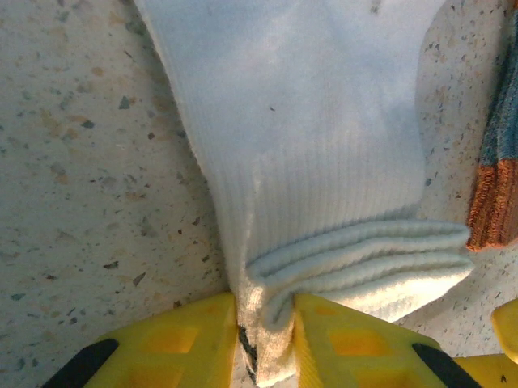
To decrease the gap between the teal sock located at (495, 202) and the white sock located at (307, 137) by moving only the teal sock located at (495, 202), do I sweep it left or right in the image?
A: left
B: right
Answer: A
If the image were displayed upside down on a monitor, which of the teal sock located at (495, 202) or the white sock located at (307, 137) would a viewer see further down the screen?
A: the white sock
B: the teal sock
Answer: A
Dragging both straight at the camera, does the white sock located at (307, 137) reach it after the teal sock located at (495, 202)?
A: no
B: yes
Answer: A
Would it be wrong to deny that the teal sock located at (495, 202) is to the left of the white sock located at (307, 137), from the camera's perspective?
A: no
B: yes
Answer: A
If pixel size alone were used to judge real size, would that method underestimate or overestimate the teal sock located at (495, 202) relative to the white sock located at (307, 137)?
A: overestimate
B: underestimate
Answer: B
